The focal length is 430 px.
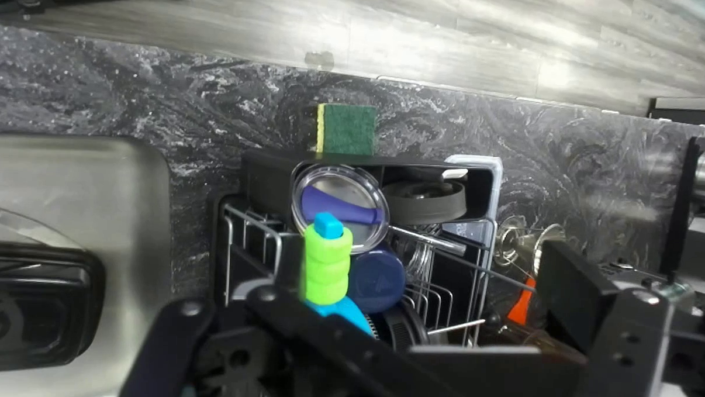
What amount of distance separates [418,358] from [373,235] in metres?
0.269

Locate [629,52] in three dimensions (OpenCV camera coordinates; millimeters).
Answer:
(1912, -1005, 3003)

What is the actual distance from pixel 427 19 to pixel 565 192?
3.691 ft

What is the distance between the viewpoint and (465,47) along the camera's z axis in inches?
77.29

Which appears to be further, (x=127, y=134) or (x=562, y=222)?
(x=562, y=222)

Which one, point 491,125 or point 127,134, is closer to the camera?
point 127,134

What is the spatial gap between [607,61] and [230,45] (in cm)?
259.5

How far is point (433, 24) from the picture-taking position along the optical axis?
180.4 cm

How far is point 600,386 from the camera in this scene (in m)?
0.075

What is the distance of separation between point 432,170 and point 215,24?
110.4 cm

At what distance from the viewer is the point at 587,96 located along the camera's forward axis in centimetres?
277.0

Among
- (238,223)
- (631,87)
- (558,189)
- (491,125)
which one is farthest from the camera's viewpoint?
(631,87)

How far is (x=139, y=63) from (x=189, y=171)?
0.369 ft

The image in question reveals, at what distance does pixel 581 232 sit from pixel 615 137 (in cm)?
23.7

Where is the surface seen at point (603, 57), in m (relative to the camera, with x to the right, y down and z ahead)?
(1.619, -0.910, 2.806)

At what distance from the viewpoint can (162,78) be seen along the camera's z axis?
0.413 meters

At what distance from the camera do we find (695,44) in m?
3.609

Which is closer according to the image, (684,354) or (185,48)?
(684,354)

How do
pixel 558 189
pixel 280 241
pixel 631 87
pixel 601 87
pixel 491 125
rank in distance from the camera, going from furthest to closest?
pixel 631 87 → pixel 601 87 → pixel 558 189 → pixel 491 125 → pixel 280 241

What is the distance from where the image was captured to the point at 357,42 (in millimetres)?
1576

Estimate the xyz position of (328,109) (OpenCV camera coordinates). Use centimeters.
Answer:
(-2.9, -10.7, 51.5)

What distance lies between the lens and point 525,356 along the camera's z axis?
0.314 ft

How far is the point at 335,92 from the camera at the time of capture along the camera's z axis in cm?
53.2
